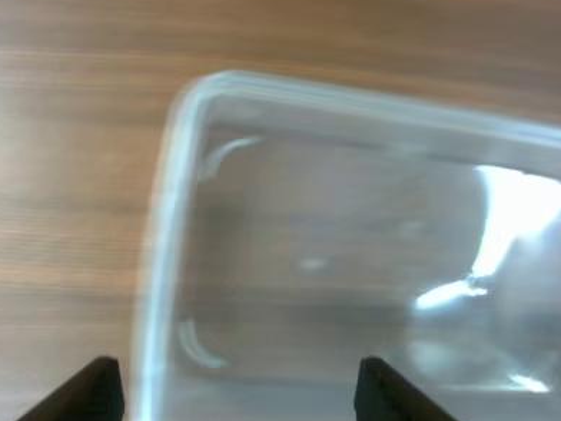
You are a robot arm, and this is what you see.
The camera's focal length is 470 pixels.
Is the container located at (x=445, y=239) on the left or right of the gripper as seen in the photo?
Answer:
Right
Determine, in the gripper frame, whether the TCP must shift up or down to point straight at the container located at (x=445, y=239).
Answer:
Down
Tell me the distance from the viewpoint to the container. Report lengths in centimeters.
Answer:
31.5 centimetres
